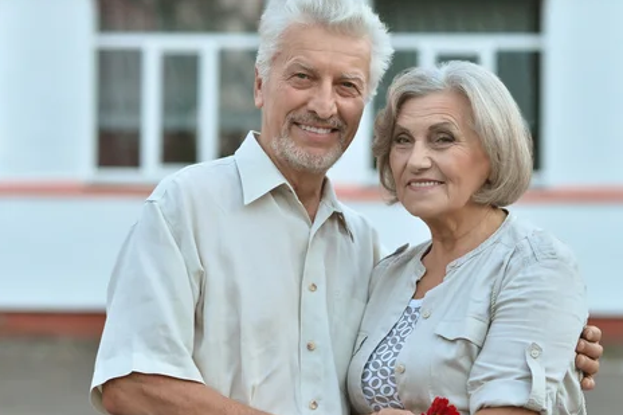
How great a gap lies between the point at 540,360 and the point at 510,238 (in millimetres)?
343

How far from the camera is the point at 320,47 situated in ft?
10.7

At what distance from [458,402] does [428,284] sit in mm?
364

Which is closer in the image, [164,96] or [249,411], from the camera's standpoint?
[249,411]

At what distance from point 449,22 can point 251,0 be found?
78.6 inches

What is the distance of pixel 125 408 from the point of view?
3.01 m

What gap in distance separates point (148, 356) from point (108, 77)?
11262 mm

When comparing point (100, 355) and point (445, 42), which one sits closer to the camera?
point (100, 355)

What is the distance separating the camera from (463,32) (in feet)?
44.9

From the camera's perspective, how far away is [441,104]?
3170mm

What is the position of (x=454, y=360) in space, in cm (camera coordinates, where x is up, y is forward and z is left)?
(-34, 299, -31)

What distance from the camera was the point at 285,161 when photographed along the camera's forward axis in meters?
3.32

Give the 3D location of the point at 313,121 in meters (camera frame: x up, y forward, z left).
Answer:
(0.21, 3.29, 0.00)

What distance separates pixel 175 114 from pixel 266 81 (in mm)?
10765

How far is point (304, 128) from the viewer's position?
10.8 feet

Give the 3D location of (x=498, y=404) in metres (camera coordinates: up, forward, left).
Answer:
(-0.42, 2.86, -0.39)

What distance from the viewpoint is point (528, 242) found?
305 centimetres

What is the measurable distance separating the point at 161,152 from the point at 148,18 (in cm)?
136

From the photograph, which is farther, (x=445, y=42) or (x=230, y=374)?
(x=445, y=42)

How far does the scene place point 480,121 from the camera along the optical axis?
311cm

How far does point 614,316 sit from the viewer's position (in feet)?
44.2
